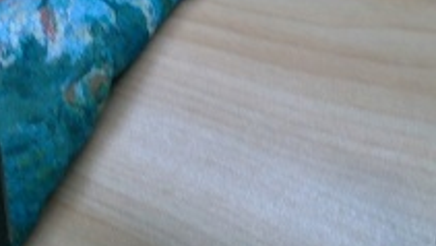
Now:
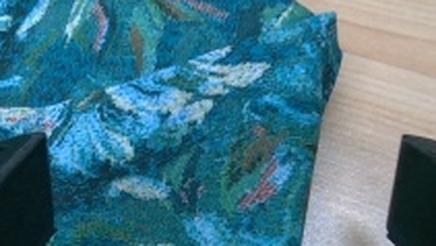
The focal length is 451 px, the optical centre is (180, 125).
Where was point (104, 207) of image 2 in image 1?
out of view
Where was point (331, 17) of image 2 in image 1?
out of view
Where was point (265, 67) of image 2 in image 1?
out of view
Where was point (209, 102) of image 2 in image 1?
out of view
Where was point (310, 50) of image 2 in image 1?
out of view
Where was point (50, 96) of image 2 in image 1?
out of view
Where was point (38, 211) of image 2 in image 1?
on the gripper
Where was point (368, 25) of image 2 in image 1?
out of view
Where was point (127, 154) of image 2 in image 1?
out of view
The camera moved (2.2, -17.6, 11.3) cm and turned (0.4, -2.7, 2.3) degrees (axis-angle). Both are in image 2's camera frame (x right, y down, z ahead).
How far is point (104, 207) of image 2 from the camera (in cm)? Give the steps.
In image 1: out of view, so can't triangulate
Depth ≈ 11.7 cm
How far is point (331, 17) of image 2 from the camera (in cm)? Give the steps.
In image 1: out of view, so can't triangulate
Depth ≈ 12.0 cm
